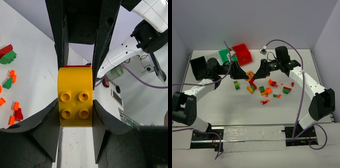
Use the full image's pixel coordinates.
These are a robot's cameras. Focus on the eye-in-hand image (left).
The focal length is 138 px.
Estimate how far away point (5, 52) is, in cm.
41.3
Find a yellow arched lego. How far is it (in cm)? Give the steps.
Pixel: (75, 96)
Endpoints: (58, 96), (92, 96)
Size in pixels = 92 - 58 = 34 px
Physical size ≈ 3.1 cm
Depth = focal length × physical size / size in pixels = 138 × 3.1 / 34 = 12.6 cm
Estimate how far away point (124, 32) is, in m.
0.74
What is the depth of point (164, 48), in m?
1.00
